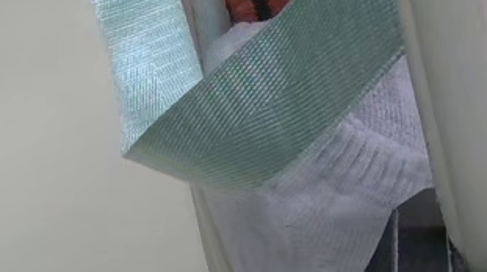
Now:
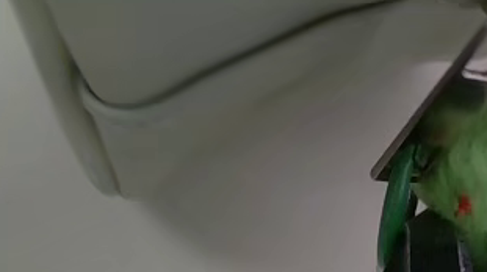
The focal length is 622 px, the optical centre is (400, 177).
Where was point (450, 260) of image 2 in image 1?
on the gripper
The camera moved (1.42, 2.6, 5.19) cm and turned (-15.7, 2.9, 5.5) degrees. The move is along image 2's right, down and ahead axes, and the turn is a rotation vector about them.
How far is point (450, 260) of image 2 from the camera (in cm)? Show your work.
Same point in image 1: it moves with the camera, so can't triangulate
Depth by eye ≈ 7.5 cm
